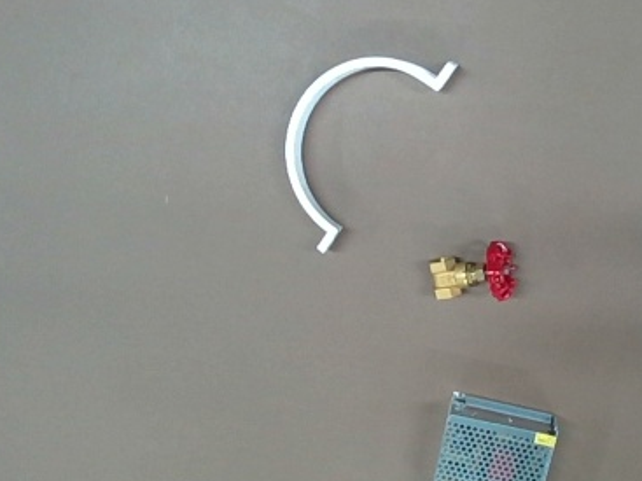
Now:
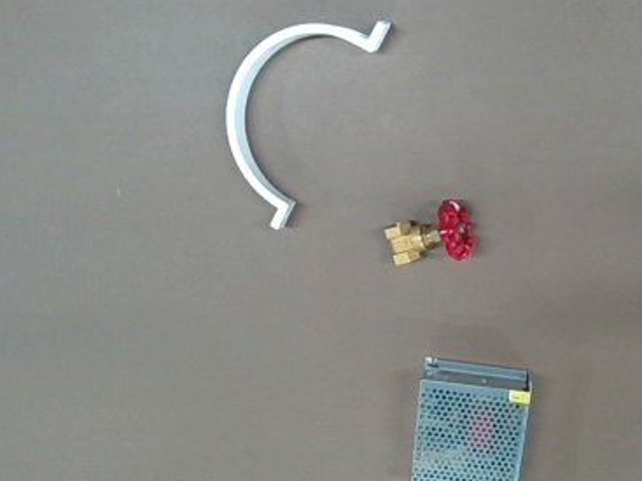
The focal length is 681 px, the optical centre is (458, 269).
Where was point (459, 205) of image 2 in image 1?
[506, 247]
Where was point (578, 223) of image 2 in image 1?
[618, 275]
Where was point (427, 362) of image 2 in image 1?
[455, 397]
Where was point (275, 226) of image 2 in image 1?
[321, 249]
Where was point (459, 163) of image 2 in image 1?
[508, 206]
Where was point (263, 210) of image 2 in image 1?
[310, 232]
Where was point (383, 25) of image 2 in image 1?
[451, 66]
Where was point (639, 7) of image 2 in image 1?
out of view
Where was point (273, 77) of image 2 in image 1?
[335, 104]
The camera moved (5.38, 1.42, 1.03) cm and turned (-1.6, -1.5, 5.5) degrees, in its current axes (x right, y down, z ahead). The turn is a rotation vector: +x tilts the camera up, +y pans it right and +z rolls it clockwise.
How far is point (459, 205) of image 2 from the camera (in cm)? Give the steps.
Same point in image 1: (506, 247)
Lens distortion: small
With the camera's turn undone = (506, 247) rotated by (1.6, 1.5, -5.5) degrees = (521, 223)
Shift in x = 521 − 459 = 62 px
Pixels from centre = 521 − 458 = 63 px
Depth = (focal length × move right − pixels from centre × move ahead) / shift = (681 × 5.38 − 63 × 1.03) / 62 = (3663.78 − 64.89) / 62 = 3598.89 / 62 = 58.0 cm
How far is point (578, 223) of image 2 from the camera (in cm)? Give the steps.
Same point in image 1: (618, 275)
Lens distortion: small
With the camera's turn undone = (618, 275) rotated by (1.6, 1.5, -5.5) degrees = (636, 240)
Shift in x = 636 − 578 = 58 px
Pixels from centre = 636 − 458 = 178 px
Depth = (focal length × move right − pixels from centre × move ahead) / shift = (681 × 5.38 − 178 × 1.03) / 58 = (3663.78 − 183.34) / 58 = 3480.44 / 58 = 60.0 cm
